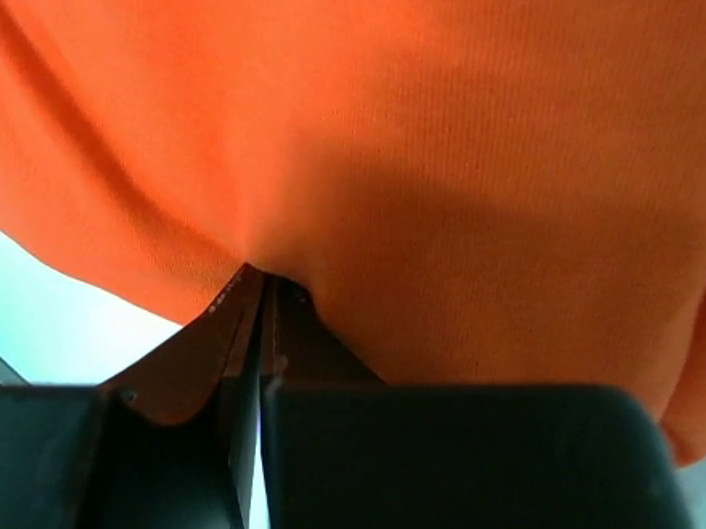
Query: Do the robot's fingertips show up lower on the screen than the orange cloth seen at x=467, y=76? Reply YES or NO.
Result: YES
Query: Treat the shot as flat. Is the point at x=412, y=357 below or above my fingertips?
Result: below
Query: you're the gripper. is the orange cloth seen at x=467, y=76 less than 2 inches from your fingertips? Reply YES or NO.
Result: NO
